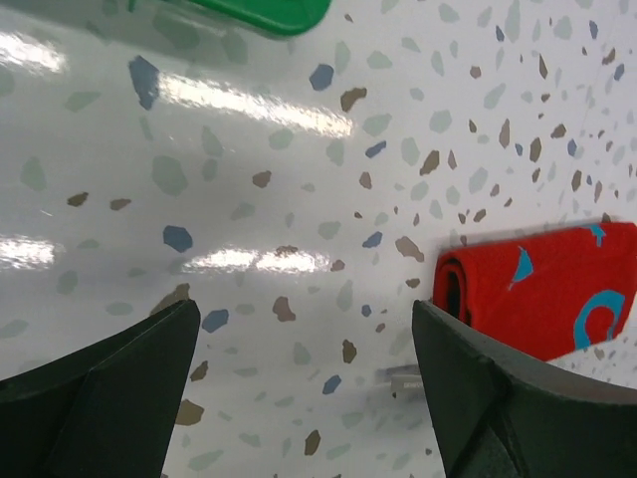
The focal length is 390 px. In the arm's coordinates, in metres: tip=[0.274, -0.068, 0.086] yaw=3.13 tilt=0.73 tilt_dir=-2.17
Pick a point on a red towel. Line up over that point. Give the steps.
Red towel: at (551, 294)
Where the gripper would land: (245, 255)
Gap right in the picture ≈ 0.260 m
Gap up in the picture ≈ -0.061 m
Picture right, in the arm's axes = (cos(yaw), sin(yaw)) = (cos(3.13), sin(3.13)) = (-1.000, 0.012)
Picture up, in the arm's axes = (-sin(yaw), cos(yaw)) = (-0.012, -1.000)
Move = gap right · picture right + gap up · picture up = 0.260 · (-1.000, 0.012) + (-0.061) · (-0.012, -1.000) = (-0.259, 0.064) m
Goal = tip + move = (0.274, -0.068) + (-0.259, 0.064) = (0.015, -0.004) m
Distance to move = √((-0.259)² + 0.064²) = 0.267 m
Lined up before the move (within 0.02 m)? 0.267 ≥ 0.02, so no
